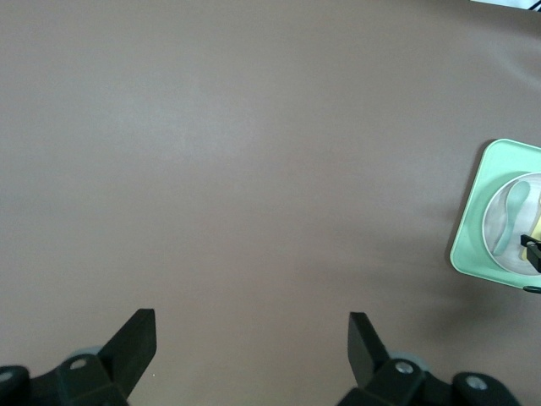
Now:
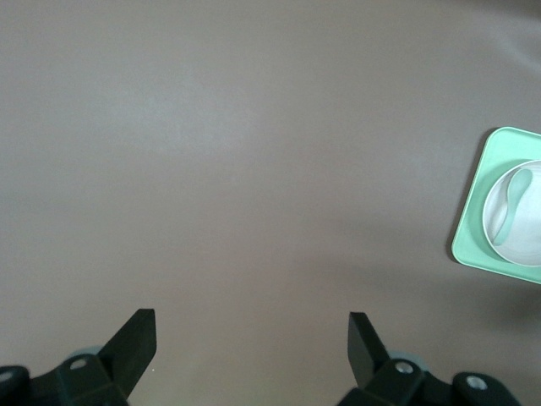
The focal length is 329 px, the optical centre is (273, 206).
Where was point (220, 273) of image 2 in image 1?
[221, 279]
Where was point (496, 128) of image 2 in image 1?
[494, 140]
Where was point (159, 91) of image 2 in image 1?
[165, 100]
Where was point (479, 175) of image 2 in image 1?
[478, 185]
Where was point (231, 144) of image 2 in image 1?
[234, 152]
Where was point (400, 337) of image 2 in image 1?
[399, 345]
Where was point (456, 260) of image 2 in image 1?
[454, 269]
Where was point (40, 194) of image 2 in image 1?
[47, 198]
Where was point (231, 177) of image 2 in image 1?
[234, 184]
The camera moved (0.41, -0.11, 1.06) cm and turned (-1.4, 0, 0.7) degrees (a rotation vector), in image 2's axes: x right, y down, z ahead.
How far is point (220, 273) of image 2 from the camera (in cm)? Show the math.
In image 1: (221, 279)
Lens distortion: small
Corrected for the turn = (221, 279) rotated by (1.4, 0, -0.7) degrees = (222, 271)
Disparity in x = 222 - 220 = 2 px, too small to triangulate
Estimated depth ≈ 64.1 cm
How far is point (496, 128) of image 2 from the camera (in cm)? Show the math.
In image 1: (494, 140)
Lens distortion: small
Corrected for the turn = (494, 140) rotated by (1.4, 0, -0.7) degrees = (494, 129)
Disparity in x = 494 - 496 = -2 px, too small to triangulate
Estimated depth ≈ 60.1 cm
